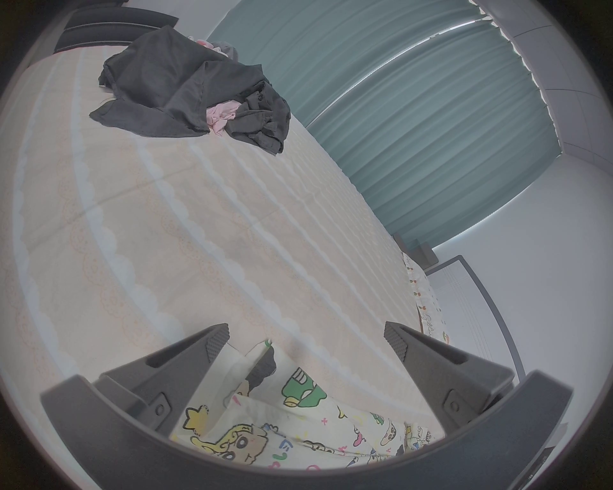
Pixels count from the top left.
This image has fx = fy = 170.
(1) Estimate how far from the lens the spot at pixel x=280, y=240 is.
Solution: That's 23.3 centimeters.
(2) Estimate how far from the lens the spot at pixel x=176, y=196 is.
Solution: That's 14.2 centimeters.
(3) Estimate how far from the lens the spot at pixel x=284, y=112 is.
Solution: That's 36.2 centimeters.
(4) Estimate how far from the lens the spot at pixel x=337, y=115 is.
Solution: That's 111.1 centimeters.
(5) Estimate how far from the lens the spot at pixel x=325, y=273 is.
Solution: That's 27.3 centimeters.
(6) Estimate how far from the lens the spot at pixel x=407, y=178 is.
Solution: That's 121.8 centimeters.
